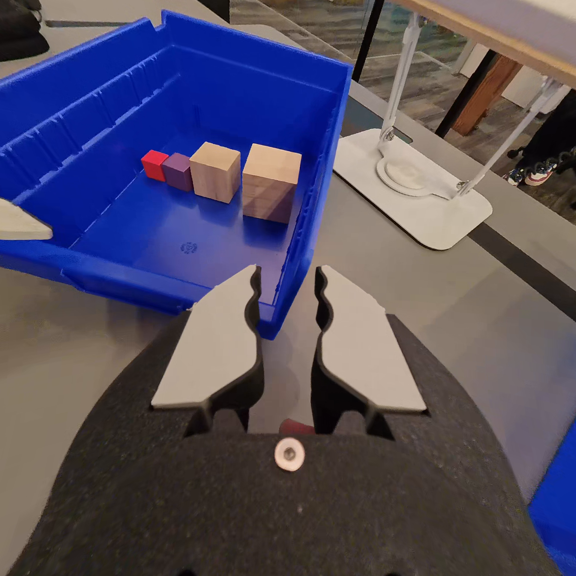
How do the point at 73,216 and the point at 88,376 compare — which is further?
the point at 73,216

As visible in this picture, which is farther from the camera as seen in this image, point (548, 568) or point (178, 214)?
point (178, 214)

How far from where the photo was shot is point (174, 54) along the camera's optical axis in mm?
272

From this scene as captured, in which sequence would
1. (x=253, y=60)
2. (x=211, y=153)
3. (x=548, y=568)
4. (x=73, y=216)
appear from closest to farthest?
(x=548, y=568) < (x=73, y=216) < (x=211, y=153) < (x=253, y=60)

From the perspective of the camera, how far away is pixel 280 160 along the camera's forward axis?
236mm

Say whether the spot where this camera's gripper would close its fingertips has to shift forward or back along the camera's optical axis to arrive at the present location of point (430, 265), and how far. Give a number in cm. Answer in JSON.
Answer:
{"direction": "forward", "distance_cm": 12.6}

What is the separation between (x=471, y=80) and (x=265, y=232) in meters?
1.88

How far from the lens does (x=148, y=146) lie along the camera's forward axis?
0.27 m

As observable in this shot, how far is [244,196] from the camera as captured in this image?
241 mm

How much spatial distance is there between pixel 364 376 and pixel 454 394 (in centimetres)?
2.4

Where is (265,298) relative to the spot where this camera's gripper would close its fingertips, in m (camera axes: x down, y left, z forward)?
(0.020, 0.020, 0.073)

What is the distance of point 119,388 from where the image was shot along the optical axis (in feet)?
0.21

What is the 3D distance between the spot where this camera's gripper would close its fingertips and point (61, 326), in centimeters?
17.7

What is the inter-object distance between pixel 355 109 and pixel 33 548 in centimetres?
56.8

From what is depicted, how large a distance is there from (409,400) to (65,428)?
7.82 inches

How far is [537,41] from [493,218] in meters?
0.20

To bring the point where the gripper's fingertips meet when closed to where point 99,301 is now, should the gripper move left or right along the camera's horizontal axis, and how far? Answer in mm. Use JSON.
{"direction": "left", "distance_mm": 151}

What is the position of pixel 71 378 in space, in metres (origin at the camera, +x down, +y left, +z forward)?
(0.061, 0.146, 0.163)

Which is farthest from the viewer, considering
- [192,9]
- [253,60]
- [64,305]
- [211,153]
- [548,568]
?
[192,9]

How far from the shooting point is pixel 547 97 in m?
0.20

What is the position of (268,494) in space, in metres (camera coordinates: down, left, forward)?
(0.037, 0.004, 0.044)

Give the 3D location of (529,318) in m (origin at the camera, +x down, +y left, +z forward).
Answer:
(0.032, -0.252, 0.252)

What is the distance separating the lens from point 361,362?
7.3 cm

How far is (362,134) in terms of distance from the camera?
0.39m

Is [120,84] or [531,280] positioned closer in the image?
[120,84]

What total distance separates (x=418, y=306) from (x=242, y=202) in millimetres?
216

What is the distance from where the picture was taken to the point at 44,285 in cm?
19.2
